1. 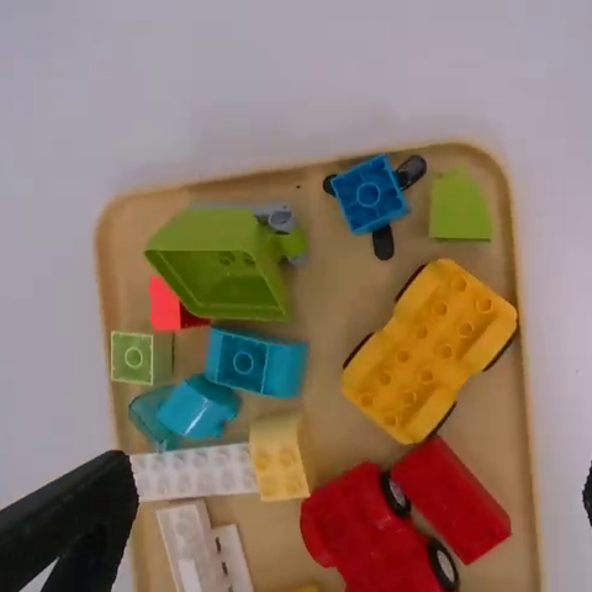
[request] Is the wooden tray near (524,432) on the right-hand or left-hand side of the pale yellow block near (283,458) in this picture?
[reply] right
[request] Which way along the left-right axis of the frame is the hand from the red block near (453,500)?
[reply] left
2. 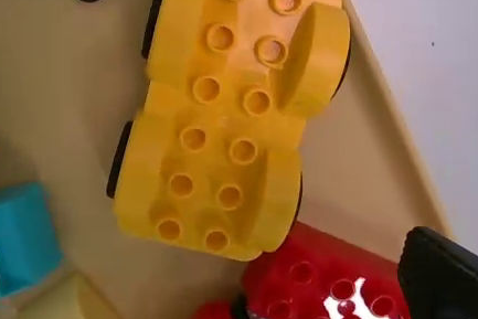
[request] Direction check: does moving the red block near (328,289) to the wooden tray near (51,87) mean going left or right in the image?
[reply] left
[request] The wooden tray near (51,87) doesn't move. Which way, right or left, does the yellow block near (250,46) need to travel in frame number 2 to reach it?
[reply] left
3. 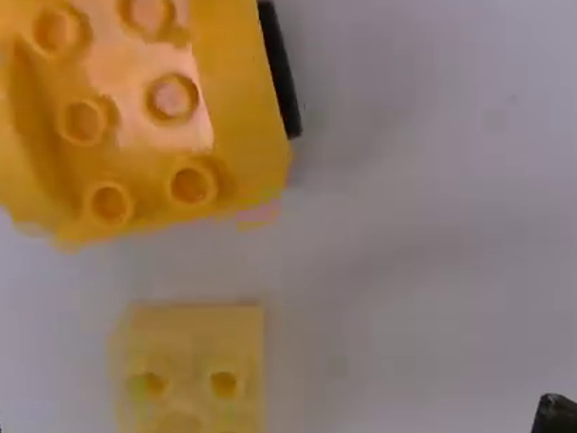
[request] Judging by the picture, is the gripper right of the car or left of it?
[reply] right
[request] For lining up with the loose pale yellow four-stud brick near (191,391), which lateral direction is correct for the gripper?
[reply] left
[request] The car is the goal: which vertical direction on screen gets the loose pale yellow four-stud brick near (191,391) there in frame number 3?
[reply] up
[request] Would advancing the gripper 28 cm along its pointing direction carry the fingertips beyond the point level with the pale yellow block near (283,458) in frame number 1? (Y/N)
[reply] Y
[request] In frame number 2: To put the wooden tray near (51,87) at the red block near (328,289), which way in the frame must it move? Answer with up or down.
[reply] down
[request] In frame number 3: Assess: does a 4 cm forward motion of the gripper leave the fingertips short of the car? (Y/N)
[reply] N
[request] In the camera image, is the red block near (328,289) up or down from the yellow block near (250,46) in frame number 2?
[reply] down
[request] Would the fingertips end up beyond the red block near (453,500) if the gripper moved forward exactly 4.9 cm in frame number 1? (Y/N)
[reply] N
